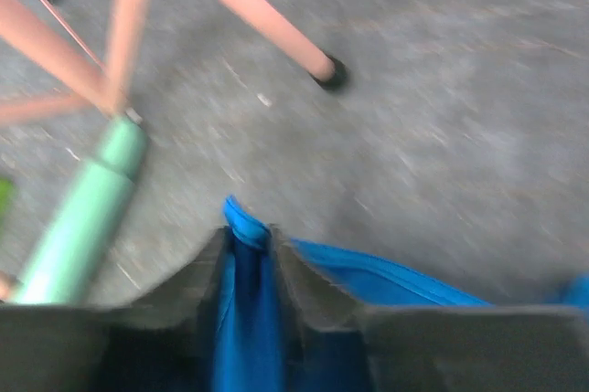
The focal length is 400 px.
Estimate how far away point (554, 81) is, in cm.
23.2
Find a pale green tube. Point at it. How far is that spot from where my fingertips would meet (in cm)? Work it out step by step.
Where the fingertips would meet: at (247, 236), depth: about 15.0 cm
Pale green tube: at (67, 256), depth: about 24.3 cm
Forward = object depth - fingertip depth = 24.3 - 15.0 = 9.3 cm
Right of the fingertips: about -11.3 cm
Down from the fingertips: about 2.3 cm
Straight-line distance = sqrt(forward^2 + right^2 + down^2) = sqrt(9.3^2 + (-11.3)^2 + 2.3^2) = 14.8 cm
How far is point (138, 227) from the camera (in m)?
0.269
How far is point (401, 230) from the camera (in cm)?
23.1
